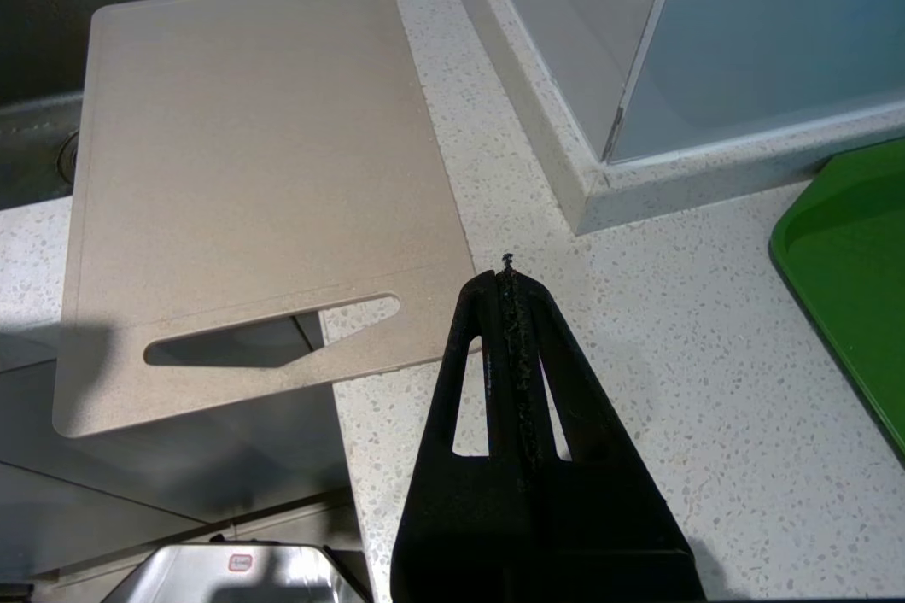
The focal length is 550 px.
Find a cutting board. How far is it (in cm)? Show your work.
Location: (264, 206)
Endpoints: (71, 218), (458, 218)
Apparent size = 458 - 71 = 387 px
Physical size: about 24.5 cm
Depth = focal length * physical size / apparent size = 550 * 24.5 / 387 = 34.8 cm
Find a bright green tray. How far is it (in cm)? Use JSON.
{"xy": [882, 237], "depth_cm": 34.2}
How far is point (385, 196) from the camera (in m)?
0.359
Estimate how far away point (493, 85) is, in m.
0.409
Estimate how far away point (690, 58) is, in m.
0.273
